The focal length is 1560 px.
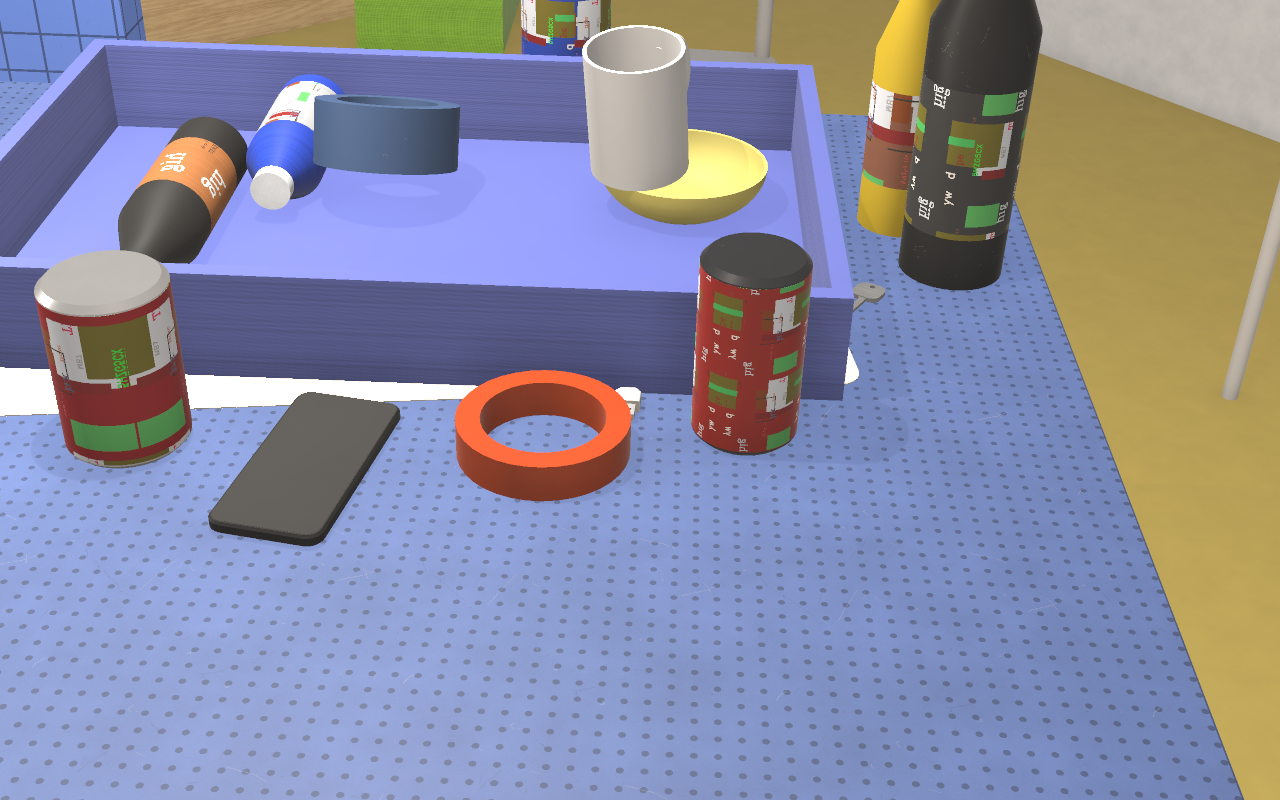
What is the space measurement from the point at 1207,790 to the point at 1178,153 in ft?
10.39

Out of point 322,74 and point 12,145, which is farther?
point 322,74

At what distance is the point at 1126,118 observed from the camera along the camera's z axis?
381.2 cm

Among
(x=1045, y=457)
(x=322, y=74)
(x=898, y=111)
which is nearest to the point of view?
(x=1045, y=457)

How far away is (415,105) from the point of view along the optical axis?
1213 mm

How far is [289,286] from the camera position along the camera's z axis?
0.97m

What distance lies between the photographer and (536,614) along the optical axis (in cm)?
82.2

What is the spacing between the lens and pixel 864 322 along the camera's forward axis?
42.99 inches

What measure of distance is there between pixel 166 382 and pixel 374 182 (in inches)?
15.33

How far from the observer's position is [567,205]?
1.23 meters

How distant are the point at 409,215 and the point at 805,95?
1.074 feet

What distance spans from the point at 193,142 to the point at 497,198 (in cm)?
23.4

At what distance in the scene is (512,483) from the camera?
2.959ft

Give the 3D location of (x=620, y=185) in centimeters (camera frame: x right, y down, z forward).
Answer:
(-1.5, -16.0, 116.4)

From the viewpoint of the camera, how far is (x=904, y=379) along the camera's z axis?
1.03 meters

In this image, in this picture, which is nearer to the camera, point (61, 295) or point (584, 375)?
point (61, 295)

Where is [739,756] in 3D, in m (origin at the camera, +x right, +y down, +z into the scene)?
(0.047, 0.169, 0.741)
